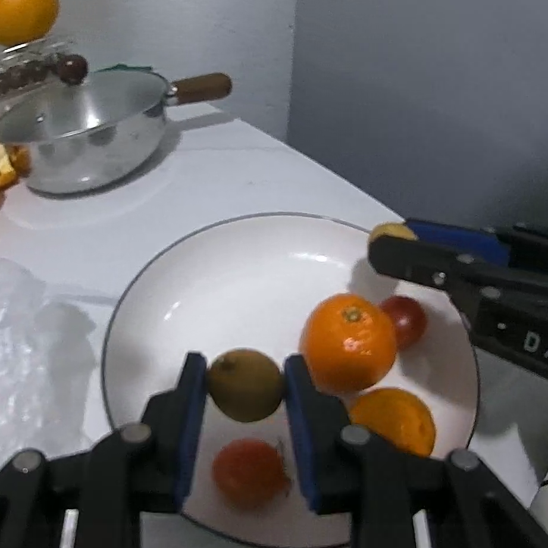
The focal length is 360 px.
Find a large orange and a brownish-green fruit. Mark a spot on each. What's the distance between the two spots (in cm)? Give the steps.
Large orange: pixel (21, 9), depth ≈ 26.4 cm
Brownish-green fruit: pixel (245, 384), depth ≈ 10.8 cm
Offset across the image ≈ 40.9 cm
Depth offset = 26.4 − 10.8 = 15.6 cm
Distance = √(offset across the image² + depth offset²) = √(40.9² + 15.6²) = 43.8 cm
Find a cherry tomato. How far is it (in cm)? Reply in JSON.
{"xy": [404, 319], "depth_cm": 16.5}
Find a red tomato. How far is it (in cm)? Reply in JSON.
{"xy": [250, 471], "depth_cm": 11.9}
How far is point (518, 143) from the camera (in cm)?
35.1
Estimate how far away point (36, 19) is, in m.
0.286
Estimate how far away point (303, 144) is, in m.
0.603
